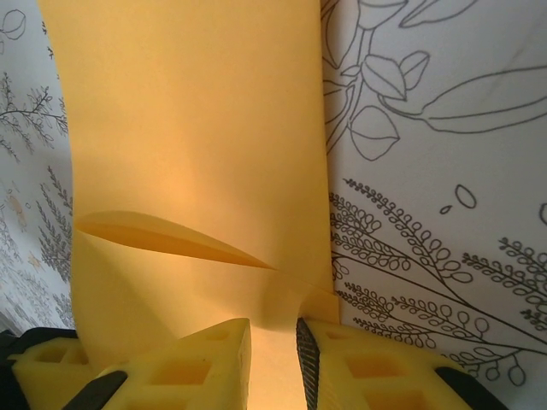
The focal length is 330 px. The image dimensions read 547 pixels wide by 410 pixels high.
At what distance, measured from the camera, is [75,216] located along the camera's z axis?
0.139 metres

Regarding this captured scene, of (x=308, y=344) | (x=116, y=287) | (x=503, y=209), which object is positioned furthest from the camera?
(x=116, y=287)

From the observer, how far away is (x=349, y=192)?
0.223 ft

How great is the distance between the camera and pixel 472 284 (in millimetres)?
61

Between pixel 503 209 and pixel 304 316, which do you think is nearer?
pixel 503 209

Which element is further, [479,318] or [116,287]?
[116,287]

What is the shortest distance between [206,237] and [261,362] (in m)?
0.044

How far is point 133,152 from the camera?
0.103 metres

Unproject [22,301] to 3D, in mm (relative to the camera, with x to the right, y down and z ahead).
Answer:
(-222, 85, 289)

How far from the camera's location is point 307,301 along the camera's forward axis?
8.4 centimetres

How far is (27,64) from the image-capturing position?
123 mm

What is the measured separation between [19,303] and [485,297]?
36.9cm

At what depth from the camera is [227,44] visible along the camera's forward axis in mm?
68

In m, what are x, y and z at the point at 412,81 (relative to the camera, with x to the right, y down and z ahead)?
(0.022, -0.020, 0.054)

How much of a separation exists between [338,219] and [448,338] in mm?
33

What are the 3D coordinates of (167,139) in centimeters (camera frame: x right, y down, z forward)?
(-3.0, -1.8, 9.1)

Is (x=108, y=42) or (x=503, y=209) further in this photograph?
(x=108, y=42)

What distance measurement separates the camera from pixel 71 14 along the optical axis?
96 millimetres

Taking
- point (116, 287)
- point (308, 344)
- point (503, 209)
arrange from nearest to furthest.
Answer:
point (503, 209)
point (308, 344)
point (116, 287)

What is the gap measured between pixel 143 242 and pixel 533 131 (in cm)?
11.4

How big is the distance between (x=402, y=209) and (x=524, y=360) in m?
0.035

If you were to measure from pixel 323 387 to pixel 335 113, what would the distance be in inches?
2.11

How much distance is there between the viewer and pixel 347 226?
0.235 ft
